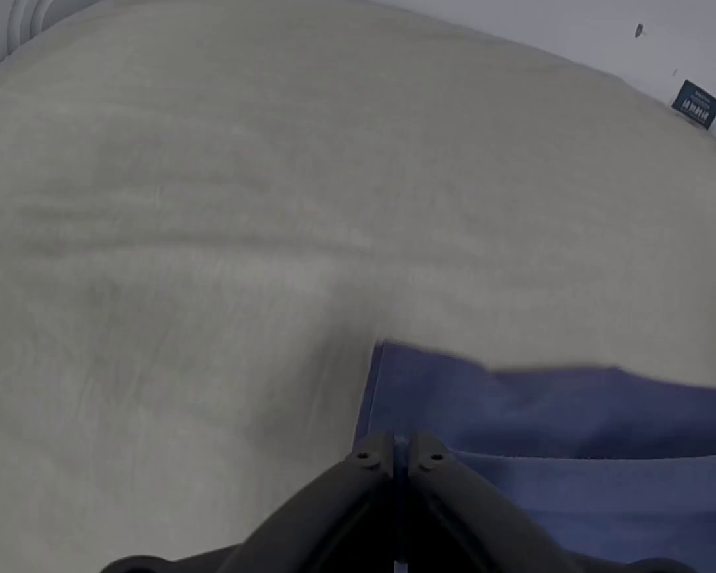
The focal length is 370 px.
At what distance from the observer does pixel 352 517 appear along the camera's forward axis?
0.072 metres

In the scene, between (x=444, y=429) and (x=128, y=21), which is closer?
(x=444, y=429)

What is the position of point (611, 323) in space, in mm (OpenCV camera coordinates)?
(191, 31, 238)

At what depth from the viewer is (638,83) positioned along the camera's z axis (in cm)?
78.2

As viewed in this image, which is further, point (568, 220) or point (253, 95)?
point (253, 95)

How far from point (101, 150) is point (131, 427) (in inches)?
10.38

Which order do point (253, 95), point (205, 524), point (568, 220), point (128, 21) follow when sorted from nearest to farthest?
point (205, 524), point (568, 220), point (253, 95), point (128, 21)

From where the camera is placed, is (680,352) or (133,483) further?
(680,352)

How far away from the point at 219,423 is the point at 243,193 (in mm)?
170

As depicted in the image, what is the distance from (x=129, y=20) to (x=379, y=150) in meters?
0.675

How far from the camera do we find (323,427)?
0.181 meters

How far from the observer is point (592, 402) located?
19.6cm

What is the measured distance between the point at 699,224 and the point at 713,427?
32.0 centimetres

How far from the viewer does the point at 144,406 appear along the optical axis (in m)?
0.173

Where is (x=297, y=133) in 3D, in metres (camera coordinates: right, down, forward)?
(-0.059, -0.141, 0.326)

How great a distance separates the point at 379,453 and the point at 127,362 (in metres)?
0.164

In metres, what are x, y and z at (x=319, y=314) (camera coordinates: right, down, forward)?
(-0.023, 0.017, 0.219)

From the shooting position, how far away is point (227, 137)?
31.3 centimetres

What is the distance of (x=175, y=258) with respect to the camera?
23.0 cm

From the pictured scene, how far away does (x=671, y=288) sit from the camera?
272mm

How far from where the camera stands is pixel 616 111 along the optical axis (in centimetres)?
54.8

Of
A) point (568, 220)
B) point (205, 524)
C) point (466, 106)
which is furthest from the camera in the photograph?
point (466, 106)

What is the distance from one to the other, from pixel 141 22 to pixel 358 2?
0.518 m
